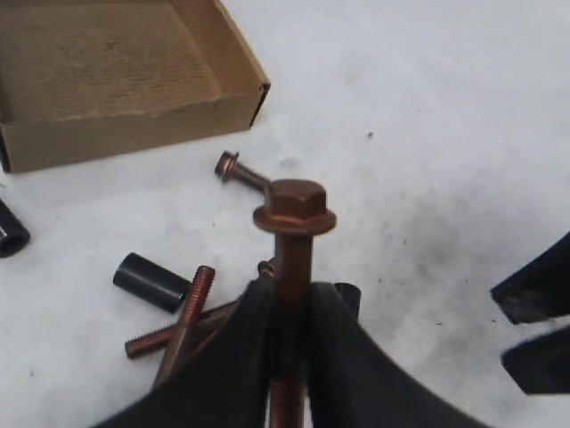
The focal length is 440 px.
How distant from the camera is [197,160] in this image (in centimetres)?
28.9

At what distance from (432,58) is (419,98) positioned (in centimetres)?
7.6

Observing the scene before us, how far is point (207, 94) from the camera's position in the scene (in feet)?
1.073

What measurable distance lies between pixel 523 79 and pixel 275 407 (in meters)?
0.494

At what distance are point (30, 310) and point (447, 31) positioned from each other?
48.3cm

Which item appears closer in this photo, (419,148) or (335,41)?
(419,148)

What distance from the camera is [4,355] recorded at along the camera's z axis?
7.62 inches

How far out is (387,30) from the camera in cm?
46.2

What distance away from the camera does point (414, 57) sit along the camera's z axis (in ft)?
1.468

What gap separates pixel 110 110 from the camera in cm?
29.1

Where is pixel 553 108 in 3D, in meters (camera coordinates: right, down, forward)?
(0.284, -0.092, 0.471)

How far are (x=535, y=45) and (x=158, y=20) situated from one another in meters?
0.455

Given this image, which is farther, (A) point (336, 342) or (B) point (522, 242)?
(B) point (522, 242)

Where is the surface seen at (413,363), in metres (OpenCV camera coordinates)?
(0.072, 0.095, 0.251)

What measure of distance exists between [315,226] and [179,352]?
13.2cm

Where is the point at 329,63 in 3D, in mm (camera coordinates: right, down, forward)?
(39, -118, 397)

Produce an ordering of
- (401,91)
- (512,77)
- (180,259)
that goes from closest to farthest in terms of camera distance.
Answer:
(180,259) → (401,91) → (512,77)

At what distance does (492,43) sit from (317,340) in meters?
0.527

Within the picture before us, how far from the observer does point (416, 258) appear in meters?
0.297

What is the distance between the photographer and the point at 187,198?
270 millimetres

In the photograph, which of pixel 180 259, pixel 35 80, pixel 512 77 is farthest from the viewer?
pixel 512 77

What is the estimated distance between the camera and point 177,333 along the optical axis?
201 millimetres

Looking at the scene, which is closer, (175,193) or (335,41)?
(175,193)
